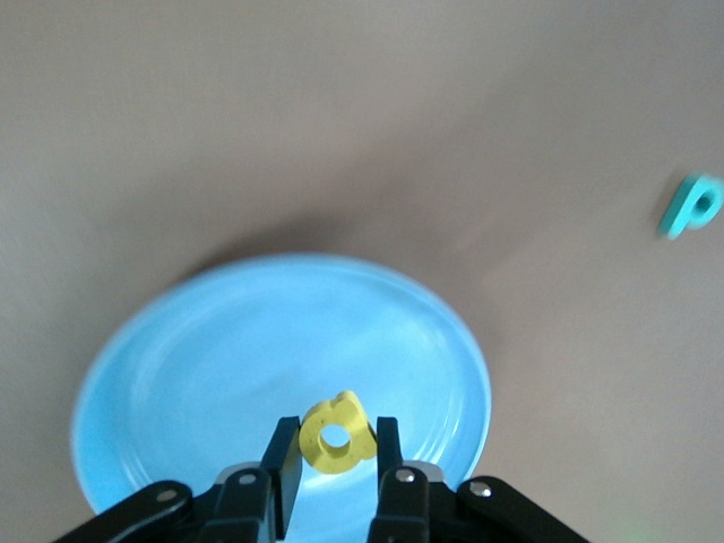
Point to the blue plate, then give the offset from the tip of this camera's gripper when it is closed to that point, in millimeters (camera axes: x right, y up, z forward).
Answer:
(226, 362), offset (-56, 21, 45)

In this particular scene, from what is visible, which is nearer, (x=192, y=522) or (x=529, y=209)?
(x=192, y=522)

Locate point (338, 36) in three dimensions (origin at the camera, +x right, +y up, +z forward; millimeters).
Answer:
(-11, 94, 171)

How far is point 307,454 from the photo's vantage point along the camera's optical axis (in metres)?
0.149

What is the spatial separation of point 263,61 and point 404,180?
7.6cm

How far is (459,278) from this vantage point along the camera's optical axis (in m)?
0.224

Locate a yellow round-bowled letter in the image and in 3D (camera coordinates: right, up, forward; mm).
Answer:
(356,450), at (-3, -59, 148)

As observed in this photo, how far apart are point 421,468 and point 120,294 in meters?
0.147

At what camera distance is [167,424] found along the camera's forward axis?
0.705ft

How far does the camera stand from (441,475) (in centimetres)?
13.7

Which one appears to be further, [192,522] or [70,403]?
[70,403]

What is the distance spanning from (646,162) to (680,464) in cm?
24.1

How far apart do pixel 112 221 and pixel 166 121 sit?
0.155 feet

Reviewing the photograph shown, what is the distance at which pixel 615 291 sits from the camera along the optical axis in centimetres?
24.8

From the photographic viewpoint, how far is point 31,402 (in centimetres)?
20.2

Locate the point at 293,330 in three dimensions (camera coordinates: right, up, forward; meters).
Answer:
(-0.035, -0.026, 0.210)

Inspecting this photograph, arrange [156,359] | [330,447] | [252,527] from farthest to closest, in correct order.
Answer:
[156,359]
[330,447]
[252,527]

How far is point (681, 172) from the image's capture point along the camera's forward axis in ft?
0.744

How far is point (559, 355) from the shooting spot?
258mm
